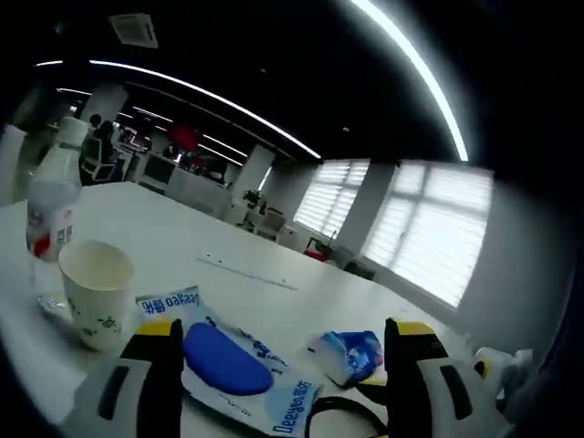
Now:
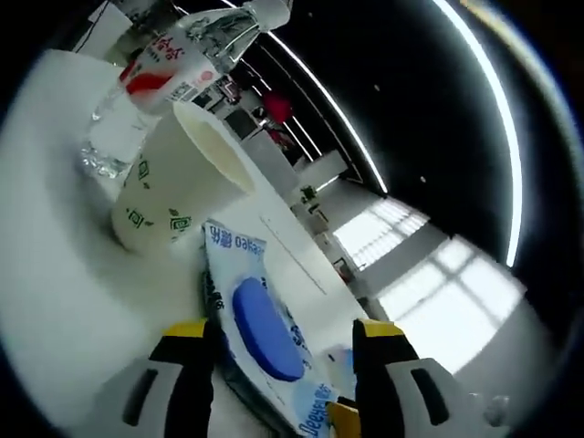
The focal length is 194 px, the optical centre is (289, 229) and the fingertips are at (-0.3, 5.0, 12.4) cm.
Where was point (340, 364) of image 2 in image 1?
[322, 351]
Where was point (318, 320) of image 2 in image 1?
[291, 320]
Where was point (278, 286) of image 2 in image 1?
[228, 314]
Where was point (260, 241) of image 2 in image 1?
[191, 288]
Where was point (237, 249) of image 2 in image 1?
[171, 308]
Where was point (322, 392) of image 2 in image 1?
[301, 389]
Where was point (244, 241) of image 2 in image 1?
[174, 298]
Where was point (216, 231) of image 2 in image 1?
[148, 304]
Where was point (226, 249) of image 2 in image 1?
[162, 313]
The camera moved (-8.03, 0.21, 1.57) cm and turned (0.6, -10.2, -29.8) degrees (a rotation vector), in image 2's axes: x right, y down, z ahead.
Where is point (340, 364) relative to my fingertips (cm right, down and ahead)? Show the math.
Match in image 1: (322, 351)
Lens distortion: too large to triangulate
Depth ≈ 22.0 cm
Right of the camera ≈ 7.3 cm
Down from the camera ≈ 19.2 cm
Offset = (right, down, depth) - fingertips = (7.3, 19.2, 22.0) - (-0.3, 5.0, 12.4) = (7.6, 14.2, 9.6) cm
Would the fingertips close on that exact spot? no
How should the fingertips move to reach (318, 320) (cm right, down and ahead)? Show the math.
Match in image 1: (291, 320)
Lens distortion: too large to triangulate
Depth ≈ 33.1 cm
Right of the camera ≈ 5.3 cm
Down from the camera ≈ 17.0 cm
Offset = (right, down, depth) - fingertips = (5.3, 17.0, 33.1) - (-0.3, 5.0, 12.4) = (5.6, 12.0, 20.7) cm
Would the fingertips close on that exact spot? no
